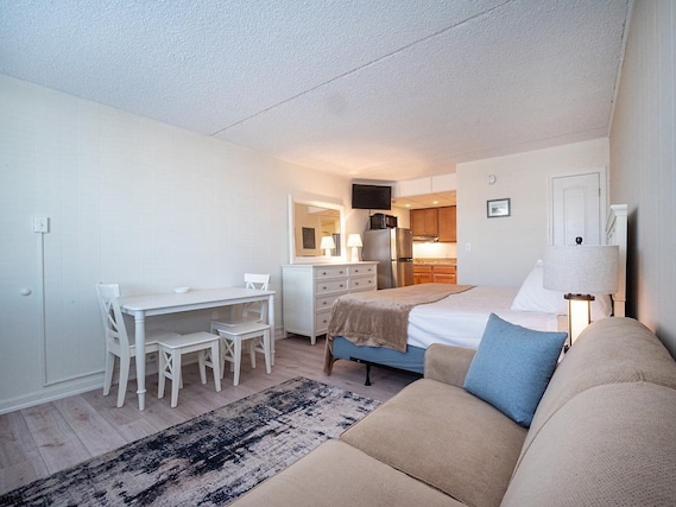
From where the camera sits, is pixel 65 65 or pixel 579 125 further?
pixel 579 125

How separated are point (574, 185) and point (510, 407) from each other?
3649 mm

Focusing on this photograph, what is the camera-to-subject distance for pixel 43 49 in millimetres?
2127

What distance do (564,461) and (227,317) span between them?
3.63 metres

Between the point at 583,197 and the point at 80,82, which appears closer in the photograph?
the point at 80,82

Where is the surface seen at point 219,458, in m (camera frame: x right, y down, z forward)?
(-0.65, 1.12, 1.77)

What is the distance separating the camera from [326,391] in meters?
2.59

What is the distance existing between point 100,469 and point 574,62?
3.89 metres

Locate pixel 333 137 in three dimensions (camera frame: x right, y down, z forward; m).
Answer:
(-0.05, -1.32, 3.62)

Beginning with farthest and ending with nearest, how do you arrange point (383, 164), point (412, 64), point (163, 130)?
point (383, 164), point (163, 130), point (412, 64)

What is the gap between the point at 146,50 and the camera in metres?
2.11

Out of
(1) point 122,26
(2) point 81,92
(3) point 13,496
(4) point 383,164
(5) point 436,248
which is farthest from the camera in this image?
(5) point 436,248

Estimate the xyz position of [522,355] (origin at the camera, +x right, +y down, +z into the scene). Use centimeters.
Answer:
(76, 42, 129)

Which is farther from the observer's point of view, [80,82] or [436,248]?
[436,248]

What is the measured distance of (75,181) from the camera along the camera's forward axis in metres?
2.74

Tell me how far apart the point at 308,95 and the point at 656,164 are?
2.35m

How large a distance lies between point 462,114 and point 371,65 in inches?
48.1

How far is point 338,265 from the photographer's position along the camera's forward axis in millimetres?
4448

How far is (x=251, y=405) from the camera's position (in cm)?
238

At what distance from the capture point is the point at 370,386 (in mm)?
2678

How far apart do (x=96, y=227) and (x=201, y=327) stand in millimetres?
1359

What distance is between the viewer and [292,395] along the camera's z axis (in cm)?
252

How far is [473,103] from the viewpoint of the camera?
2.82 m
